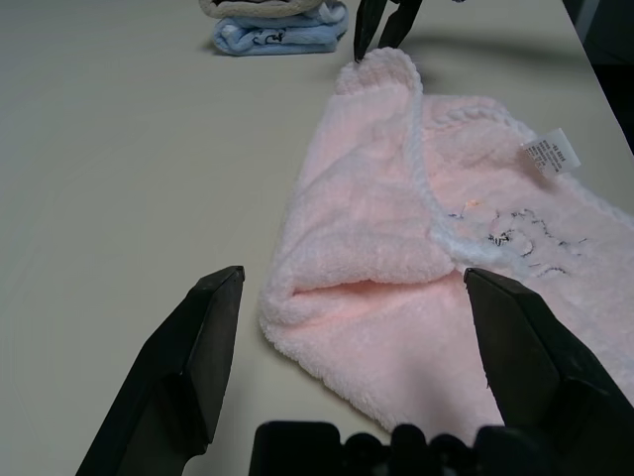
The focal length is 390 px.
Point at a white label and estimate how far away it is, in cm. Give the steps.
Pixel: (550, 154)
Opposite edges: (541, 136), (561, 173)
Apparent size = sqrt((561 - 541)^2 + (173 - 136)^2) = 42 px
Actual size ≈ 2.5 cm
Distance = focal length * actual size / apparent size = 390 * 2.5 / 42 = 23.2 cm
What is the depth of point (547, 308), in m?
0.09
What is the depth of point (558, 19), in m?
0.48
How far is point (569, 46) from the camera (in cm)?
42.5
